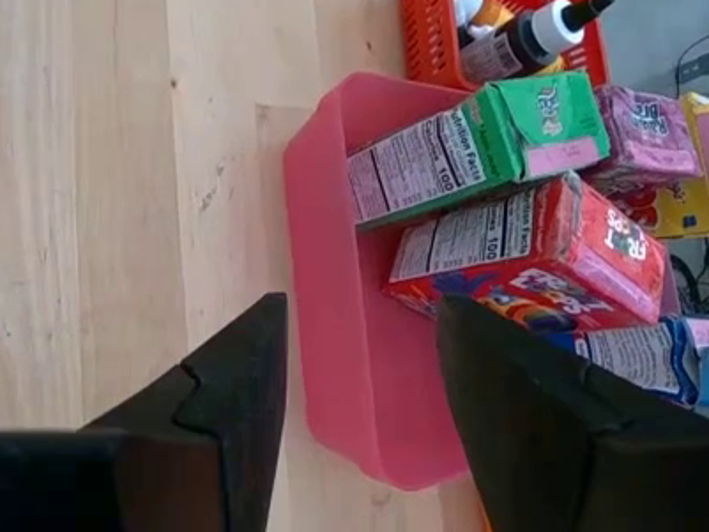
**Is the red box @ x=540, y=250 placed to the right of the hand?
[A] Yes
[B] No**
[A] Yes

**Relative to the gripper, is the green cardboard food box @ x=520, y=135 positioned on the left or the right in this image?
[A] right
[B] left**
[A] right

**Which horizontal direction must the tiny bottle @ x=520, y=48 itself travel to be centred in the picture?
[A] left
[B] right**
[A] left

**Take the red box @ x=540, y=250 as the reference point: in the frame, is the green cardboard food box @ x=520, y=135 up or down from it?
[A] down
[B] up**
[B] up

